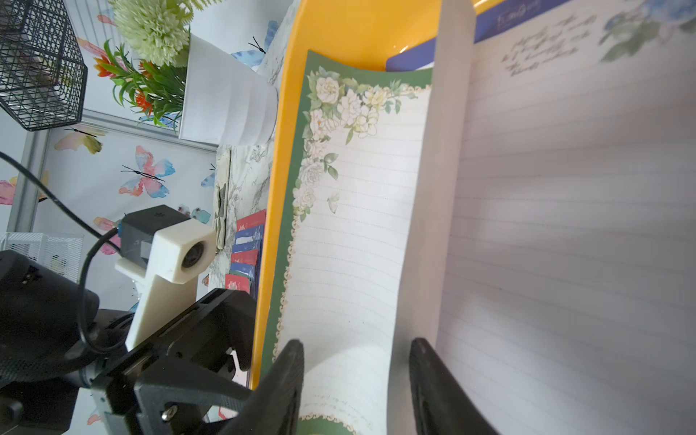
Is the flat blue-bordered sheet located at (565, 226) leftwards compared to the claw?
[a] No
[b] Yes
a
How far is the flat blue-bordered sheet located at (565, 226) in front of your fingers, counting only the gripper's forward direction (cm)?
1.7 cm
